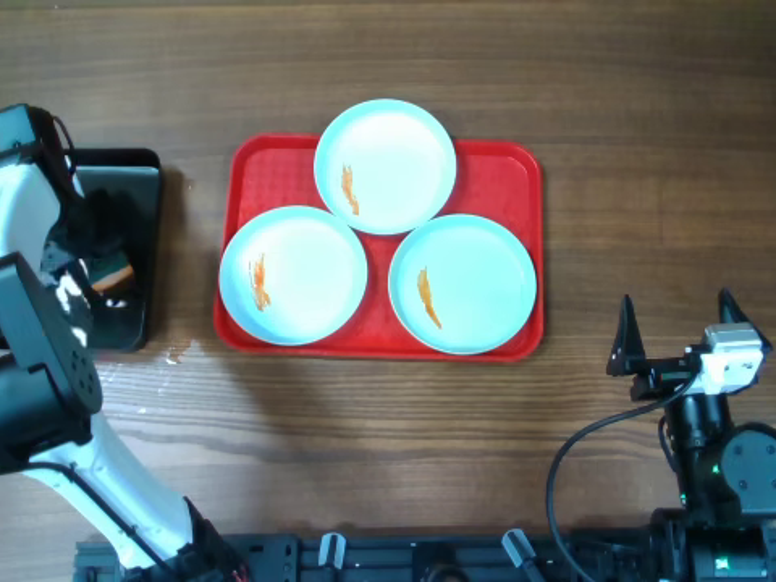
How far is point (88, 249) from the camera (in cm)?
82.7
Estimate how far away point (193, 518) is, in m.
0.702
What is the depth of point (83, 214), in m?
0.769
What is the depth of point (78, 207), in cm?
75.2
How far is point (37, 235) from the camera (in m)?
0.604
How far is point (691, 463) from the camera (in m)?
0.666
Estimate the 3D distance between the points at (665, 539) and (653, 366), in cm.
15.5
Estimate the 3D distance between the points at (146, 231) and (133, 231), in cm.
1.5
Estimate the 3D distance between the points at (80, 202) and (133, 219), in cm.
10.8
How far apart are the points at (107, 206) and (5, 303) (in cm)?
38.3
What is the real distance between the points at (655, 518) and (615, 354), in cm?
16.5
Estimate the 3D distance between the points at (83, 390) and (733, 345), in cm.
60.0
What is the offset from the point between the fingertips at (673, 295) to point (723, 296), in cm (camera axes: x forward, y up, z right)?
-0.6, -0.2, 4.8
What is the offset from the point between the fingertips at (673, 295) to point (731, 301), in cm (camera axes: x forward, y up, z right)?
-1.8, -0.6, 5.1
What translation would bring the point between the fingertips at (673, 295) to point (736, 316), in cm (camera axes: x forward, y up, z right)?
-3.0, -2.0, 5.0
